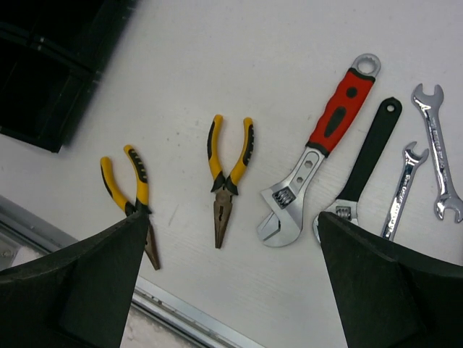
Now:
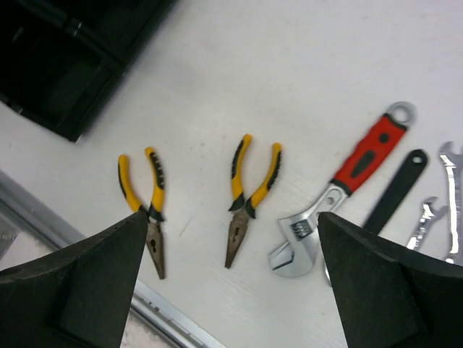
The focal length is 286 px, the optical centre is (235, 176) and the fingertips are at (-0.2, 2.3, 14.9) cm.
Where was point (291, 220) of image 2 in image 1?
[273, 189]
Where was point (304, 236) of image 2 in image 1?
[287, 203]
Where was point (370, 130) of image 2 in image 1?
[336, 87]
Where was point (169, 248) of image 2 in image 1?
[160, 238]
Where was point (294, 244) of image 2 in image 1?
[279, 213]
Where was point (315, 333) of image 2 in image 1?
[315, 299]
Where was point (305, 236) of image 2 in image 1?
[289, 203]
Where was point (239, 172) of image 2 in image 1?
[215, 152]
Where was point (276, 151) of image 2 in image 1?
[247, 125]
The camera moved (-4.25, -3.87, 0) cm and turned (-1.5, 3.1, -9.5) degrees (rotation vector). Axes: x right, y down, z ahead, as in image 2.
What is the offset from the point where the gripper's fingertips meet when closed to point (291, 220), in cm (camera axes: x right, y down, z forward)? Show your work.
In image 1: (273, 189)
Lens distortion: small
Corrected for the turn = (273, 189) rotated by (1.5, -3.1, 9.5) degrees = (255, 186)
Disparity in x = 255 - 291 = -36 px
Pixels from centre = 255 - 235 = 20 px
Depth = (focal length * move right - pixels from centre * move ahead) / disparity = (286 * (-4.25) - 20 * 0) / (-36) = (-1215.5 - 0) / (-36) = -1215.5 / (-36) = 33.8 cm
Right of the camera: about 6.8 cm
Down from the camera: about 5.2 cm
From the fingertips = (right, down, depth) - fingertips = (6.8, 5.2, 33.8) - (-0.2, 2.3, 14.9) = (7.0, 2.9, 18.9) cm
If I closed now, would that point be between the fingertips? no
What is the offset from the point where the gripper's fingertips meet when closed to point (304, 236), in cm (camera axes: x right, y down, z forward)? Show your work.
In image 1: (287, 203)
Lens distortion: small
Corrected for the turn = (287, 203) rotated by (1.5, -3.1, 9.5) degrees = (267, 202)
Disparity in x = 267 - 304 = -37 px
Pixels from centre = 267 - 235 = 32 px
Depth = (focal length * move right - pixels from centre * move ahead) / disparity = (286 * (-4.25) - 32 * 0) / (-37) = (-1215.5 - 0) / (-37) = -1215.5 / (-37) = 32.9 cm
Right of the camera = (x - centre x) * depth / focal length = (304 - 235) * 32.9 / 286 = 7.9 cm
Down from the camera = (y - centre y) * depth / focal length = (236 - 176) * 32.9 / 286 = 6.9 cm
From the fingertips = (right, down, depth) - fingertips = (7.9, 6.9, 32.9) - (-0.2, 2.3, 14.9) = (8.1, 4.6, 18.0) cm
If I closed now, would that point be between the fingertips? no
